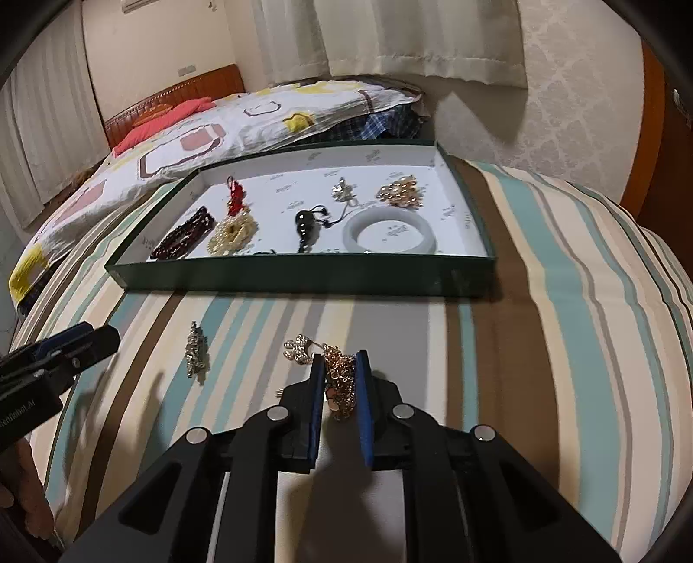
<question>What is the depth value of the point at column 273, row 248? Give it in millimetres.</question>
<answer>I'd say 208 millimetres.</answer>
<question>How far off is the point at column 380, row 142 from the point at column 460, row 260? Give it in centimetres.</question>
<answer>I'd say 21.0 centimetres.</answer>
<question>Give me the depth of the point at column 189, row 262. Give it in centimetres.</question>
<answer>Looks like 16.0 centimetres.</answer>
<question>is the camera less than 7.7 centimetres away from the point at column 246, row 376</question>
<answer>no</answer>
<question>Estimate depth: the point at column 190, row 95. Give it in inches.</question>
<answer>Depth: 62.9 inches.</answer>
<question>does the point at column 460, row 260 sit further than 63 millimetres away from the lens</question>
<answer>yes</answer>
